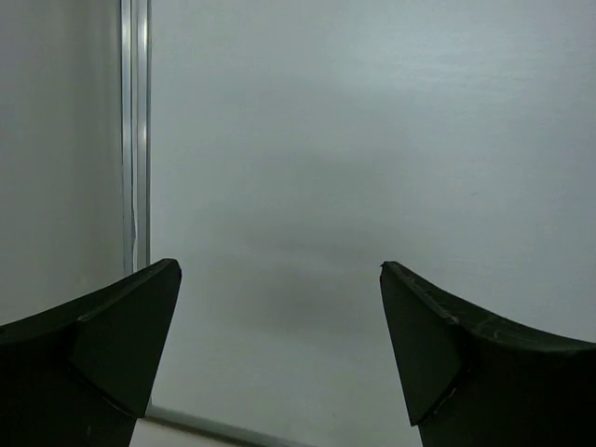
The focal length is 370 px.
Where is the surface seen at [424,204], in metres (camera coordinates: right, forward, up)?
(0.115, 0.314, 0.019)

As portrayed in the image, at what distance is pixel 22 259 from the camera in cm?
31.7

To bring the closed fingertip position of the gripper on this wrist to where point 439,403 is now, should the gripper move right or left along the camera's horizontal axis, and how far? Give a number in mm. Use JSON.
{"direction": "right", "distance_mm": 42}

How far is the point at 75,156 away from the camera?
0.347 m

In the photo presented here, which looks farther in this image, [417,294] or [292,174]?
[292,174]

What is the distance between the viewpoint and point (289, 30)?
30.4cm

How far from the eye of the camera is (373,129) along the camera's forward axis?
308 mm

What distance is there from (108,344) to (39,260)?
0.297 metres

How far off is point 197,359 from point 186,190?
0.189m

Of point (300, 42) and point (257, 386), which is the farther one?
point (257, 386)

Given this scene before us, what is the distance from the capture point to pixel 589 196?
0.284 metres

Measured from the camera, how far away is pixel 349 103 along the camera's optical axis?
308 mm

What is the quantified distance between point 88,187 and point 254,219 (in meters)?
0.174

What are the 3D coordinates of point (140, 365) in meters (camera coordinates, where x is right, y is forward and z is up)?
(-0.047, 0.114, -0.044)

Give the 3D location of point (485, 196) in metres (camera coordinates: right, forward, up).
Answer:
(0.161, 0.301, 0.026)

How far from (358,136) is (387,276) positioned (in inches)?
7.88

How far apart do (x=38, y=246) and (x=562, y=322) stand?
46.6cm

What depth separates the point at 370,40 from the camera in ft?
0.960

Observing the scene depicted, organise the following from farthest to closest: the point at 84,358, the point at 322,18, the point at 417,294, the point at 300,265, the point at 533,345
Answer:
the point at 300,265, the point at 322,18, the point at 417,294, the point at 84,358, the point at 533,345

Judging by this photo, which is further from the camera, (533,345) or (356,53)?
(356,53)

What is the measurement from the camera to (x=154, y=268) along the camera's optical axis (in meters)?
0.132

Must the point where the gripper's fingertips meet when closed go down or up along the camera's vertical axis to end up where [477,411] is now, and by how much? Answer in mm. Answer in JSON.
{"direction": "down", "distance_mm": 20}

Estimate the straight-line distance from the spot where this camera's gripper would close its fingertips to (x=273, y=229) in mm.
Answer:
201

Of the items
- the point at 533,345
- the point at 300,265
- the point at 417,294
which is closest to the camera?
the point at 533,345

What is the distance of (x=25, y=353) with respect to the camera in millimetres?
66

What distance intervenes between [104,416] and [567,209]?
1.114ft

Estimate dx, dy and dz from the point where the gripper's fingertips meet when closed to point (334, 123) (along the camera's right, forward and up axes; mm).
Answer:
(43, 165, 106)
